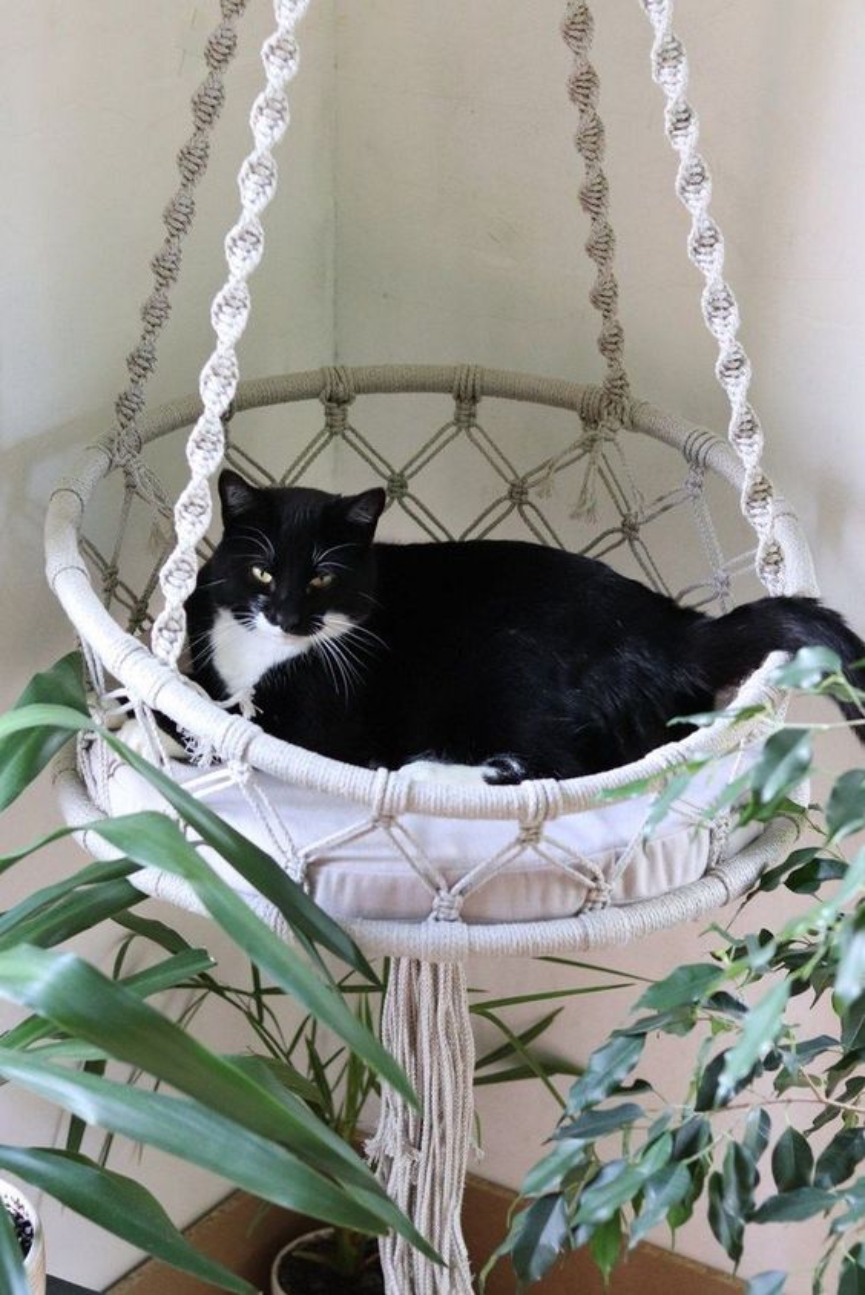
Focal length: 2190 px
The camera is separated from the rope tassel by 1.53 meters.
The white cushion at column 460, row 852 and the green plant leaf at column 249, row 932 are 0.20 meters apart.
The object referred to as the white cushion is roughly 0.40 meters long.
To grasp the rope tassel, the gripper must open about 0.06 meters.
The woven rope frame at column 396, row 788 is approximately 0.49 meters in width.
